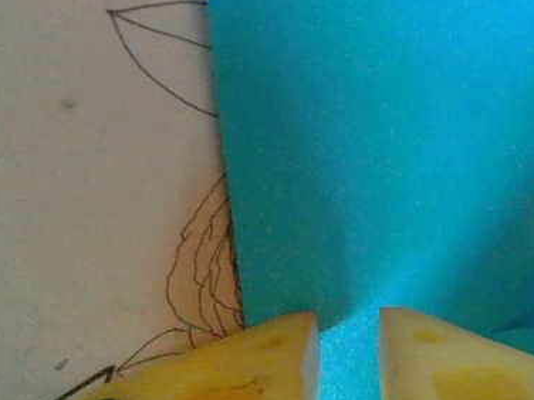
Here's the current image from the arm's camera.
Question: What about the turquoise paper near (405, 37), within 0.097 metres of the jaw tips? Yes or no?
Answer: Yes

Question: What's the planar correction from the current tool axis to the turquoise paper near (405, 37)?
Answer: Right by 0.009 metres and up by 0.047 metres

